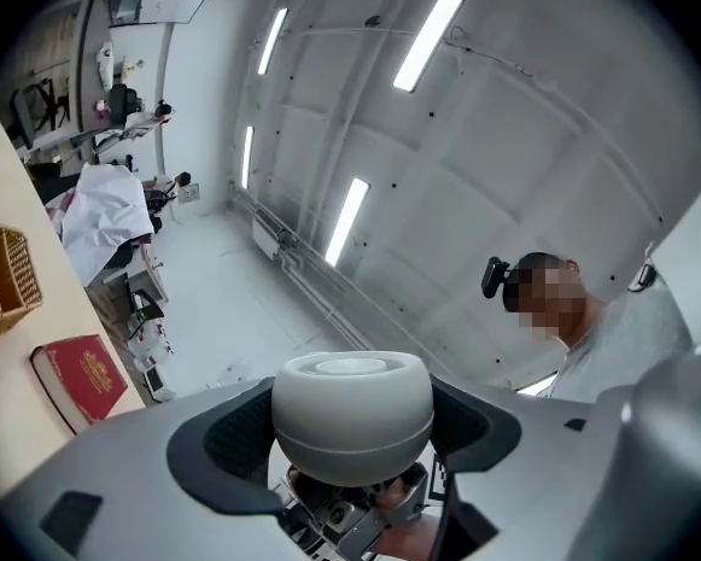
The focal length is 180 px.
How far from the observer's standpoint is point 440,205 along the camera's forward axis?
229.2 centimetres

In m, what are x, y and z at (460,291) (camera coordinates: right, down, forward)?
(1.707, 0.156, 2.591)

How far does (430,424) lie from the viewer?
67mm

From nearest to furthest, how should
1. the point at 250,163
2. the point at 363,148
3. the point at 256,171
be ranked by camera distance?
the point at 363,148, the point at 250,163, the point at 256,171

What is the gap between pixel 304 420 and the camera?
5.9cm

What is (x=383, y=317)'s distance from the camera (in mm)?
3313

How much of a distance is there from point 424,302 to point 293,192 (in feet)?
10.829

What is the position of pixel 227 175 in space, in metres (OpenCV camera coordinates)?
(-3.121, -2.721, 3.817)

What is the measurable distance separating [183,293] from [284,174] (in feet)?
9.879

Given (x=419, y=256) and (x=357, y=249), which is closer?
(x=419, y=256)

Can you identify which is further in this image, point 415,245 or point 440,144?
point 415,245

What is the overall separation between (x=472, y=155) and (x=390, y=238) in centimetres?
168.0

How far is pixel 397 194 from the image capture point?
2563 millimetres

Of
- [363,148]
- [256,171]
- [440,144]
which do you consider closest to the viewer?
[440,144]

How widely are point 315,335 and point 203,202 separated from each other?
4437 mm

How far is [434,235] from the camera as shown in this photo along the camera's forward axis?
2511mm

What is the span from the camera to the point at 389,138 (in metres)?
2.235

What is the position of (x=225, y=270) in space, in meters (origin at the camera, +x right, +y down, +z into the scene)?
(-2.492, -0.215, 3.222)

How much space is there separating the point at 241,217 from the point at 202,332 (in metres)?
3.408

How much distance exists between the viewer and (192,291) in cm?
265.1

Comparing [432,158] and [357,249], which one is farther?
[357,249]

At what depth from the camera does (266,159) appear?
340.5cm

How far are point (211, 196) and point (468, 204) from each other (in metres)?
5.560
